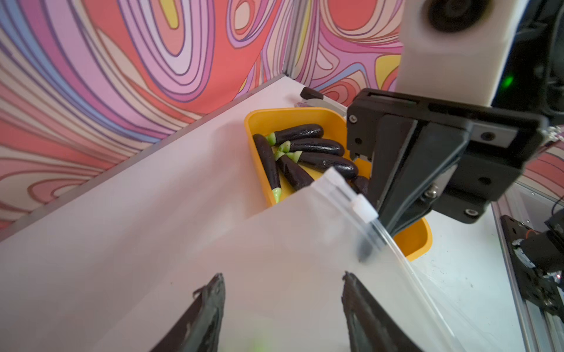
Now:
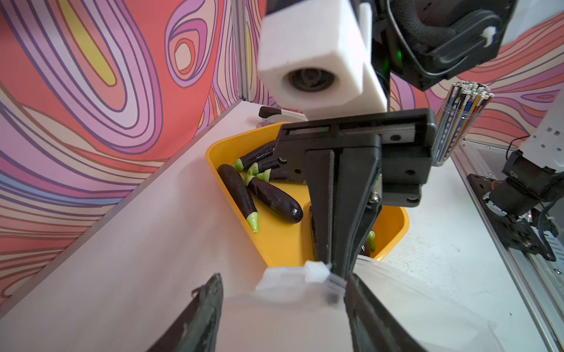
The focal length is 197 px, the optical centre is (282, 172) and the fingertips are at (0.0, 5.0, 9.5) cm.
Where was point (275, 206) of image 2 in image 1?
[299, 187]
